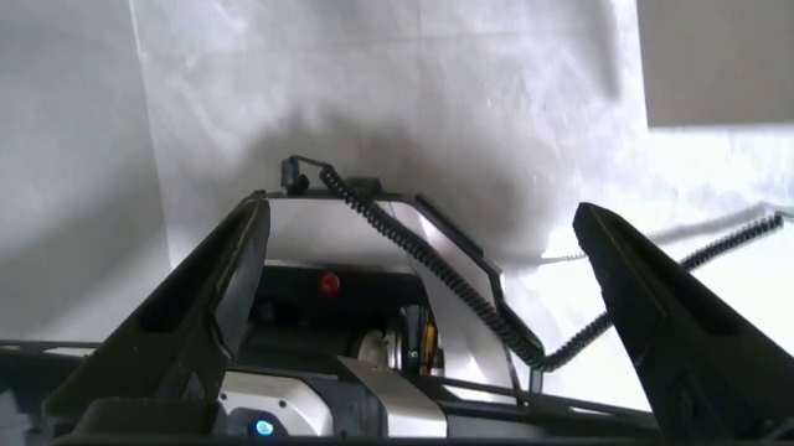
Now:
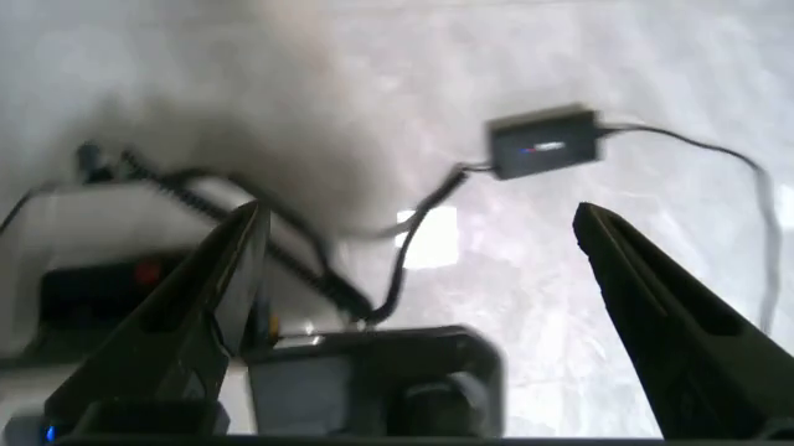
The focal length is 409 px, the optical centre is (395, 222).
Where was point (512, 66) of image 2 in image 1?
out of view
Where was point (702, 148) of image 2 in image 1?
out of view
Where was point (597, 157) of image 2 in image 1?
out of view
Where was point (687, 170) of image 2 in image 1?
out of view
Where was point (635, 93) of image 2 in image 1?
out of view
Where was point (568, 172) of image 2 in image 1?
out of view
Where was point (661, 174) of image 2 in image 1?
out of view
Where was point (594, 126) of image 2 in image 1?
out of view
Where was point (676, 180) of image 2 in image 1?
out of view
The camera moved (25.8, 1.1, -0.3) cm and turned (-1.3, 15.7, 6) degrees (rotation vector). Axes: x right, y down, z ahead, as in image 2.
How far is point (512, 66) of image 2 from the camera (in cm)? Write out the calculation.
Match in image 1: out of view, so can't triangulate
Depth by eye ≈ 74.9 cm
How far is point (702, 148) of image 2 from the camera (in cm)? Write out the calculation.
Match in image 1: out of view, so can't triangulate
Depth by eye ≈ 83.2 cm
